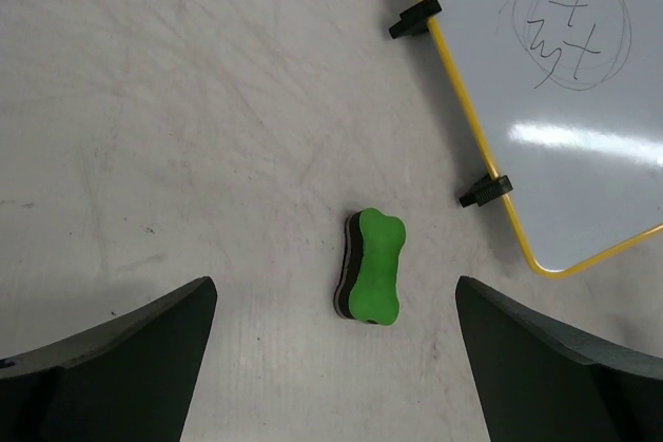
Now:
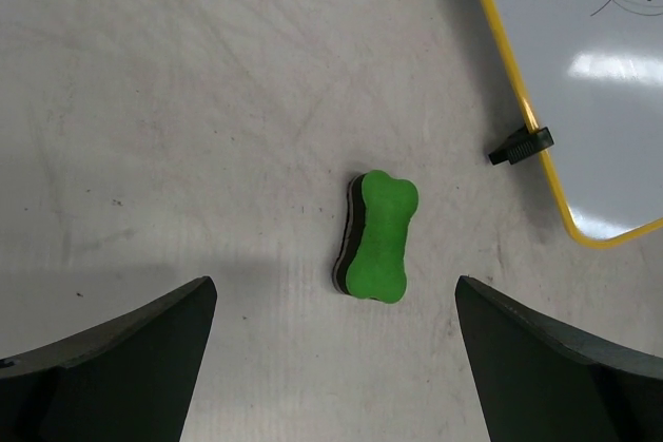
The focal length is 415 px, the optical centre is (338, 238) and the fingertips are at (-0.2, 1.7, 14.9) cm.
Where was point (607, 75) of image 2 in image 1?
[551, 135]
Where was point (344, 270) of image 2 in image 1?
[345, 295]
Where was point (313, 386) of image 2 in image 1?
[319, 405]
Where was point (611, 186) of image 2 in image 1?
[561, 225]
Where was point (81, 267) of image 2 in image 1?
[116, 288]
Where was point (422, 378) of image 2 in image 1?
[413, 398]
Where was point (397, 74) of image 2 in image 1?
[382, 129]
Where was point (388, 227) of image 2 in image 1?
[382, 257]
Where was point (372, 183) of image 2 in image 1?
[368, 218]
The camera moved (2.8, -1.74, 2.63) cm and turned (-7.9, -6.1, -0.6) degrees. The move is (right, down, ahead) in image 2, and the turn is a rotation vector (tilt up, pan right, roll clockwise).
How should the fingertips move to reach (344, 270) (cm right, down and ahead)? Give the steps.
In image 1: (345, 295)
Lens distortion: small
With the camera's turn undone = (345, 295) rotated by (7.9, 6.1, 0.6) degrees = (389, 238)
Parallax in x = 389 - 344 = 45 px
Pixels from centre = 389 - 338 = 51 px
Depth = (focal length * move right - pixels from centre * move ahead) / parallax = (415 * 2.8 - 51 * 2.63) / 45 = (1162 - 134.13) / 45 = 1027.87 / 45 = 22.8 cm
Right of the camera = (x - centre x) * depth / focal length = (344 - 338) * 22.8 / 415 = 0.3 cm
Down from the camera = (y - centre y) * depth / focal length = (270 - 238) * 22.8 / 415 = 1.8 cm
Offset = (right, down, depth) - fingertips = (0.3, 1.8, 22.8) - (-0.2, 1.7, 14.9) = (0.5, 0.1, 7.9) cm
Between the fingers? no
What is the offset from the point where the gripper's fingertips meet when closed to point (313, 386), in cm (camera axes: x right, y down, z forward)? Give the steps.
In image 1: (319, 405)
Lens distortion: small
With the camera's turn undone = (319, 405) rotated by (7.9, 6.1, 0.6) degrees = (362, 342)
Parallax in x = 362 - 313 = 49 px
Pixels from centre = 362 - 338 = 24 px
Depth = (focal length * move right - pixels from centre * move ahead) / parallax = (415 * 2.8 - 24 * 2.63) / 49 = (1162 - 63.12) / 49 = 1098.88 / 49 = 22.4 cm
Right of the camera = (x - centre x) * depth / focal length = (313 - 338) * 22.4 / 415 = -1.3 cm
Down from the camera = (y - centre y) * depth / focal length = (386 - 238) * 22.4 / 415 = 8.0 cm
Offset = (right, down, depth) - fingertips = (-1.3, 8.0, 22.4) - (-0.2, 1.7, 14.9) = (-1.1, 6.3, 7.5) cm
Between the fingers? no
